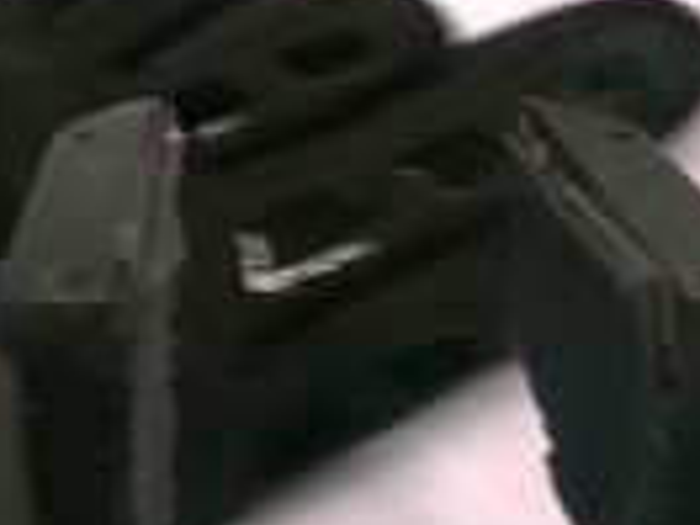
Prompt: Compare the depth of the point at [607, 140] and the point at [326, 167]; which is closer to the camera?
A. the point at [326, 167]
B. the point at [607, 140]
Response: B

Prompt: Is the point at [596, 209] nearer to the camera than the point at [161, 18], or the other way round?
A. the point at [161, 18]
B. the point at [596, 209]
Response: B

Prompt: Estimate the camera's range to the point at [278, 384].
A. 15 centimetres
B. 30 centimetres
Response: A

